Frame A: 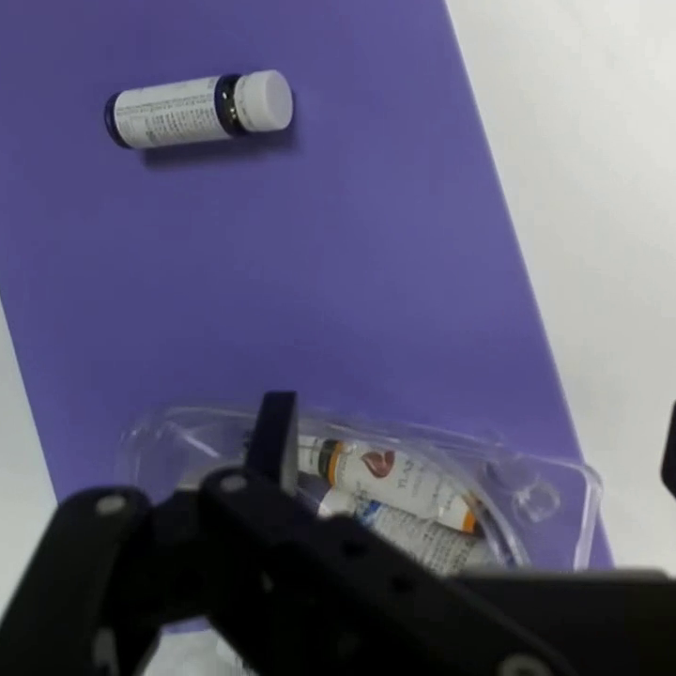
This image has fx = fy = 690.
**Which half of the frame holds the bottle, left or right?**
left

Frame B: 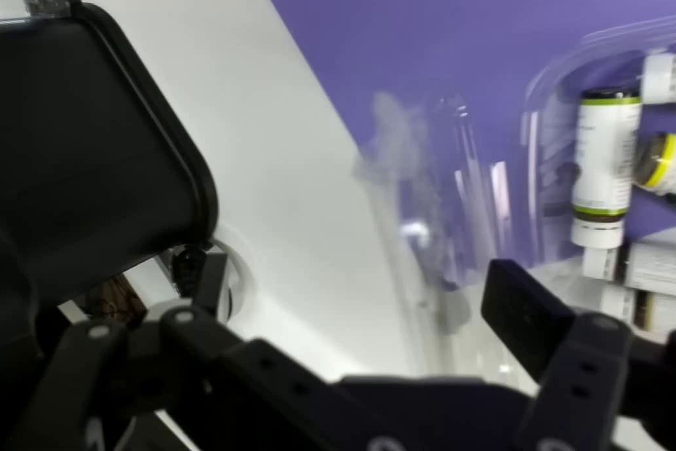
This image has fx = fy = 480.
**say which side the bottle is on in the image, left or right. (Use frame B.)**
right

